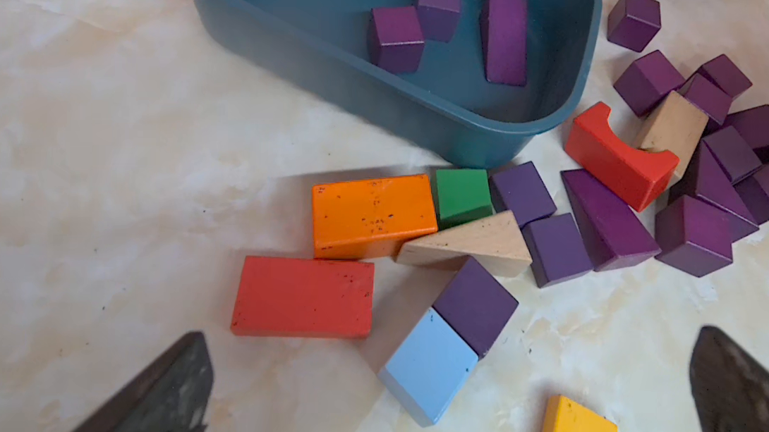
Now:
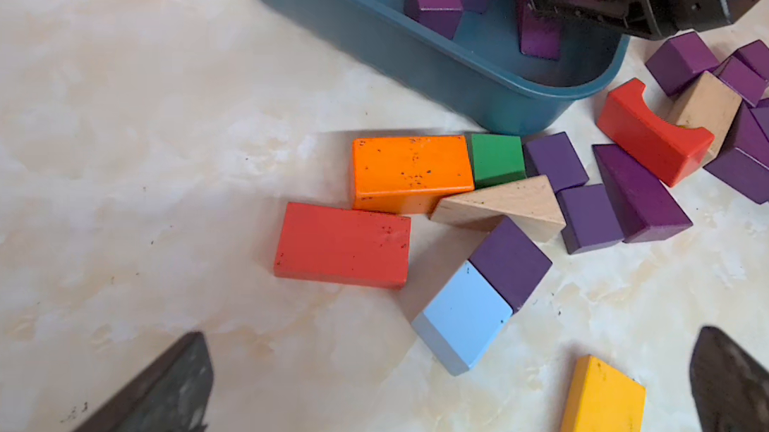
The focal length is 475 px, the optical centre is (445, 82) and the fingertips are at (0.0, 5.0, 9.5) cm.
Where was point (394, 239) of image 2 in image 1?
[357, 287]
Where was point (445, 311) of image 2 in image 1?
[408, 363]
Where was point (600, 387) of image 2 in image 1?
[571, 428]
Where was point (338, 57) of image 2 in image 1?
[298, 96]
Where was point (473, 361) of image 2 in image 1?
[439, 413]
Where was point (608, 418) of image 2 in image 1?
out of view
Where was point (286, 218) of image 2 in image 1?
[244, 274]
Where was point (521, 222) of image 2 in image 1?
[486, 261]
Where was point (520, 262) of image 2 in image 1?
[485, 304]
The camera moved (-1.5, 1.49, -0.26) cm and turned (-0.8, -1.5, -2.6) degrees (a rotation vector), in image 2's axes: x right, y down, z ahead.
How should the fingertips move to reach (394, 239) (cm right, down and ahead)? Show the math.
In image 1: (357, 287)
Lens distortion: small
Without the rotation = (357, 287) rotated by (0.8, 1.5, 2.6) degrees = (361, 274)
Disparity in y = 274 - 239 = 35 px
Pixels from centre = 274 - 82 = 192 px
Depth = (focal length · move down - pixels from centre · move ahead) / disparity = (475 · 1.49 - 192 · (-0.26)) / 35 = (707.75 - (-49.92)) / 35 = 757.67 / 35 = 21.6 cm
Right of the camera ≈ -2.3 cm
Down from the camera ≈ 6.7 cm
Offset = (right, down, depth) - fingertips = (-2.3, 6.7, 21.6) - (0.0, 5.0, 9.5) = (-2.3, 1.7, 12.1) cm
Is that point where the fingertips would close? no
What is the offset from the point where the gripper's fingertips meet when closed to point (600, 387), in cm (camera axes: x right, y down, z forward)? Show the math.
In image 1: (571, 428)
Lens distortion: small
Without the rotation = (571, 428) rotated by (0.8, 1.5, 2.6) degrees = (567, 426)
Disparity in y = 426 - 387 = 39 px
Pixels from centre = 426 - 82 = 344 px
Depth = (focal length · move down - pixels from centre · move ahead) / disparity = (475 · 1.49 - 344 · (-0.26)) / 39 = (707.75 - (-89.44)) / 39 = 797.19 / 39 = 20.4 cm
Right of the camera ≈ 6.6 cm
Down from the camera ≈ 12.3 cm
Offset = (right, down, depth) - fingertips = (6.6, 12.3, 20.4) - (0.0, 5.0, 9.5) = (6.6, 7.3, 10.9) cm
Is that point where the fingertips would close? no
